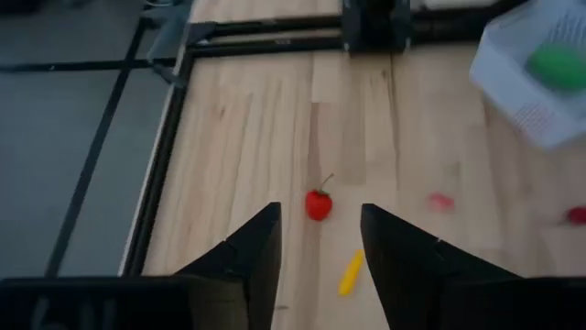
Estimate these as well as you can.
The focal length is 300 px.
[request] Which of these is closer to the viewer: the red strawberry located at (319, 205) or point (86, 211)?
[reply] red strawberry located at (319, 205)
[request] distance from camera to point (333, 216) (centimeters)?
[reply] 44.9
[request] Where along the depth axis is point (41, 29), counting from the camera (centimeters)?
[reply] 225.2
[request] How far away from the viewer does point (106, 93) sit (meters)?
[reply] 1.896
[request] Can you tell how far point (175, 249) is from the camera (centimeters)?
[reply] 46.8
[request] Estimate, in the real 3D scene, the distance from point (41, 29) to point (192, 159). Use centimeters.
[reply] 267.8
